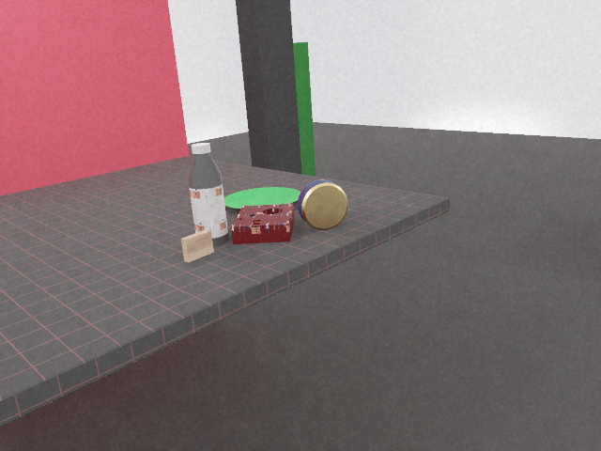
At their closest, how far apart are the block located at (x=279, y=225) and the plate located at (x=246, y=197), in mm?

30 millimeters

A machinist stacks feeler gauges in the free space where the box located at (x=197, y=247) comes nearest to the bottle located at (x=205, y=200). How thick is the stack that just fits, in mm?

20 millimeters

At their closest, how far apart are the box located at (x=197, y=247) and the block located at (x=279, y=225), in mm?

42 millimeters

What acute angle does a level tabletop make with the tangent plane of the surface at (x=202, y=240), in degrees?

89 deg

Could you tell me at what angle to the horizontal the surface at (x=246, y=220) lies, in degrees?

0 deg

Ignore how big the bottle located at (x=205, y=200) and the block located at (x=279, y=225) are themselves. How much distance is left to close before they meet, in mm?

11 millimeters

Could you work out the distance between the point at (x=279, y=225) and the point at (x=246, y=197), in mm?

290 millimeters

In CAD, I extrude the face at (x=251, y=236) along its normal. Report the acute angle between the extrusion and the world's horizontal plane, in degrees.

0 deg

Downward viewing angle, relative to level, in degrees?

18 deg

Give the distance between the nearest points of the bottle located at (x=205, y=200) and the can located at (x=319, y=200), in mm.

126 millimeters

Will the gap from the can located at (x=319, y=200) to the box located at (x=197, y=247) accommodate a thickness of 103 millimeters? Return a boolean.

true

